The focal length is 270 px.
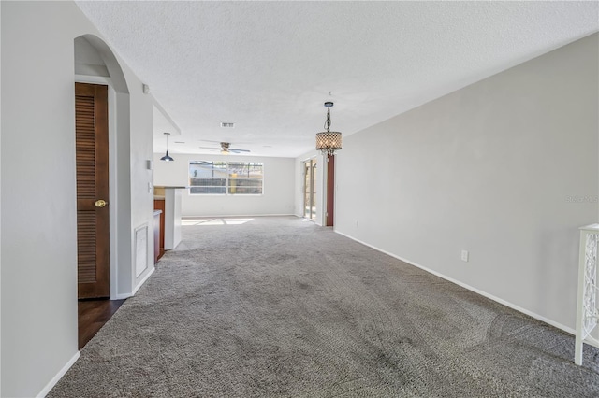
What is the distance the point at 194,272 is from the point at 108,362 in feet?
6.09

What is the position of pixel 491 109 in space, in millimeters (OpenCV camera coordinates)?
(2034, -945, 2818)

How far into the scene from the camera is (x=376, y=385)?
1.56m

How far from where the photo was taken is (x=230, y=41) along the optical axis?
2.20m

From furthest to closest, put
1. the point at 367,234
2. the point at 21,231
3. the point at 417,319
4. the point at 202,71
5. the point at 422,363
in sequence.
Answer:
the point at 367,234, the point at 202,71, the point at 417,319, the point at 422,363, the point at 21,231

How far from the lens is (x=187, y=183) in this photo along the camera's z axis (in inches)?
379

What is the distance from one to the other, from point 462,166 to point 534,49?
1.28 m

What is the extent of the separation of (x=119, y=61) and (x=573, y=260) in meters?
4.25

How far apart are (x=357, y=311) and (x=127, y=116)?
2948mm

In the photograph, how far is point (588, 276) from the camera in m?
1.94

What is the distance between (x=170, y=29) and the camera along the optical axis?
80.4 inches

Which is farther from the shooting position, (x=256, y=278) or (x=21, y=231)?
(x=256, y=278)

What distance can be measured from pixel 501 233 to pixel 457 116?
1.46 meters

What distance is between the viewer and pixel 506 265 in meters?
2.67

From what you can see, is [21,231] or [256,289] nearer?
[21,231]

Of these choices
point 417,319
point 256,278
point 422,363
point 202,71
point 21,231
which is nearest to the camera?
point 21,231

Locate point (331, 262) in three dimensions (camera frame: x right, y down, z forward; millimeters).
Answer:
(500, 978, 4125)

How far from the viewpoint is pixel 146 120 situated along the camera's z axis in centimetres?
320

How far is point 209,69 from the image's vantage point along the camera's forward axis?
2.74 meters

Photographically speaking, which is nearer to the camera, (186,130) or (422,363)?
(422,363)

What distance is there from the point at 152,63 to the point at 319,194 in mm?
5771

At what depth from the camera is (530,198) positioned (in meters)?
2.47

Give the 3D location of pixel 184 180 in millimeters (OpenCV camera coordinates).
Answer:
(-4121, -656, 9578)
